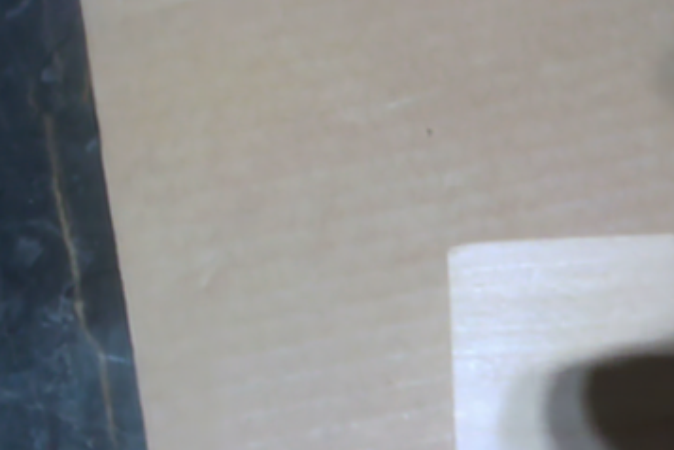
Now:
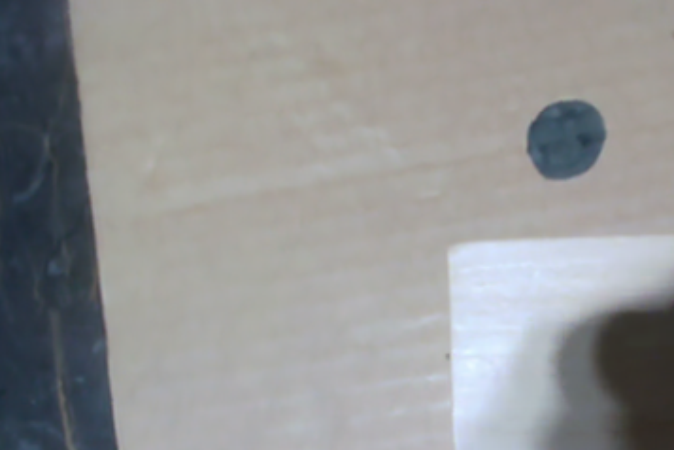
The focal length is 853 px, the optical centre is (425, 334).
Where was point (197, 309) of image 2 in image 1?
[186, 102]
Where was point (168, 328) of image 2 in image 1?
[159, 121]
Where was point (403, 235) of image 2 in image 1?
[382, 23]
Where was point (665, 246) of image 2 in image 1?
moved
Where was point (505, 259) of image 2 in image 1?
moved
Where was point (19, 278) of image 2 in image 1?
[13, 87]
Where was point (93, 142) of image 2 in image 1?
out of view
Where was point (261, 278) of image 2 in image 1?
[247, 70]
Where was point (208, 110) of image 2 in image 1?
out of view
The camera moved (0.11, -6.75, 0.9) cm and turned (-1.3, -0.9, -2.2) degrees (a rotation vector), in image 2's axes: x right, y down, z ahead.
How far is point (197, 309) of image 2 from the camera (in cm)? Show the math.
Same point in image 1: (186, 102)
Lens distortion: small
With the camera's turn undone = (186, 102) rotated by (1.3, 0.9, 2.2) degrees = (208, 73)
Disparity in y = 73 − 309 = -236 px
Pixels from centre = 73 − 334 = -261 px
Depth = (focal length × move down − pixels from centre × move ahead) / disparity = (853 × (-6.75) − (-261) × 0.9) / (-236) = (-5757.75 − (-234.9)) / (-236) = -5522.85 / (-236) = 23.4 cm
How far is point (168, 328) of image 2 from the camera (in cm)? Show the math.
Same point in image 1: (159, 121)
Lens distortion: small
With the camera's turn undone = (159, 121) rotated by (1.3, 0.9, 2.2) degrees = (181, 92)
Disparity in y = 92 − 328 = -236 px
Pixels from centre = 92 − 334 = -242 px
Depth = (focal length × move down − pixels from centre × move ahead) / disparity = (853 × (-6.75) − (-242) × 0.9) / (-236) = (-5757.75 − (-217.8)) / (-236) = -5539.95 / (-236) = 23.5 cm
